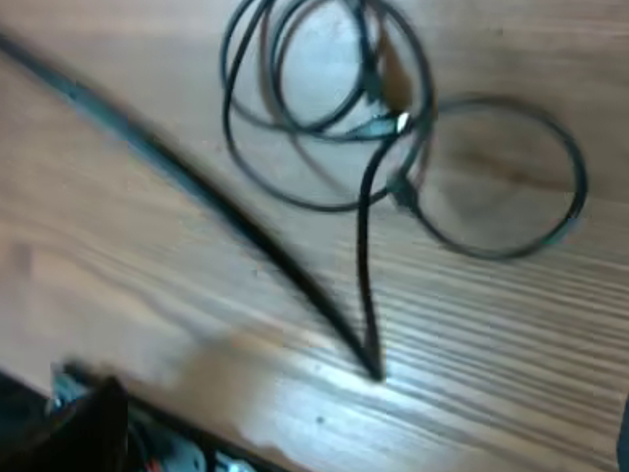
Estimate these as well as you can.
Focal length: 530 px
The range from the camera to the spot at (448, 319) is 349 millimetres.
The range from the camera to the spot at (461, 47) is 317 millimetres.
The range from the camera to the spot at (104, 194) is 547 millimetres.
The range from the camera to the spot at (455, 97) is 324 millimetres.
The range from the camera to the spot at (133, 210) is 524 millimetres.
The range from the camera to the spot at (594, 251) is 288 millimetres.
